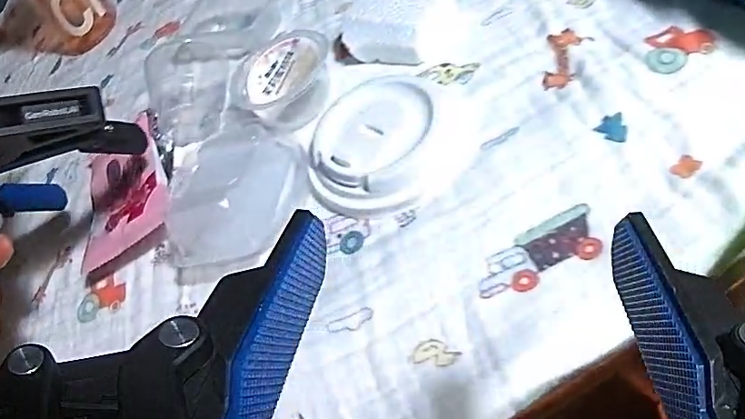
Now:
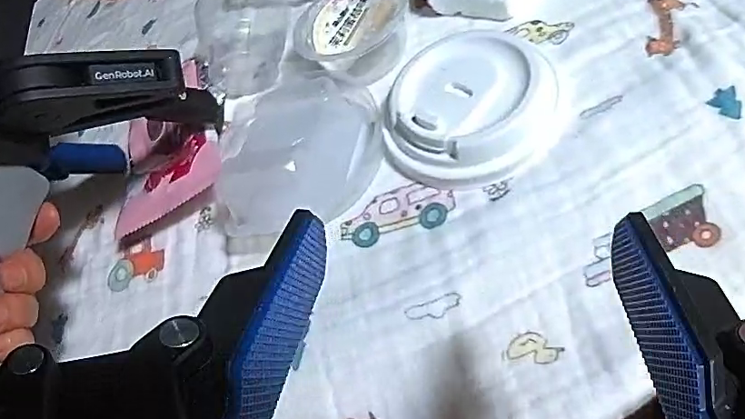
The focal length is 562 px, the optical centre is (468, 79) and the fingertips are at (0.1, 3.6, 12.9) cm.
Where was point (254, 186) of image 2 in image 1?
[199, 223]
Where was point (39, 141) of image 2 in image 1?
out of view
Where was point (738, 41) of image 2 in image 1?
[628, 70]
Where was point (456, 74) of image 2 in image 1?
[369, 116]
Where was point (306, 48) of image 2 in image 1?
[242, 99]
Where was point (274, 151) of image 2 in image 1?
[214, 190]
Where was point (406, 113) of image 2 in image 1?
[326, 153]
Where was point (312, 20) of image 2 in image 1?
[246, 72]
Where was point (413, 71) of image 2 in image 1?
[333, 115]
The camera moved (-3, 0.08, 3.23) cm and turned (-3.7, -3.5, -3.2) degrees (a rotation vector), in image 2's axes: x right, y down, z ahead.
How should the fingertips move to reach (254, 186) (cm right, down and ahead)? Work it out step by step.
In image 1: (199, 223)
Lens distortion: too large to triangulate
Depth by eye: about 26.8 cm
Right of the camera: about -10.9 cm
Down from the camera: about 5.5 cm
From the fingertips = (right, down, depth) - fingertips = (-10.9, 5.5, 26.8) - (0.1, 3.6, 12.9) = (-11.0, 1.9, 13.9) cm
Between the fingers? no
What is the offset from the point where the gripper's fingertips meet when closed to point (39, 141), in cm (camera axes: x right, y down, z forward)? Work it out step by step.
In image 1: out of view, so can't triangulate
Depth by eye: about 18.0 cm
Right of the camera: about -17.6 cm
Down from the camera: about 2.6 cm
From the fingertips = (right, down, depth) - fingertips = (-17.6, 2.6, 18.0) - (0.1, 3.6, 12.9) = (-17.7, -1.0, 5.1) cm
Between the fingers? no
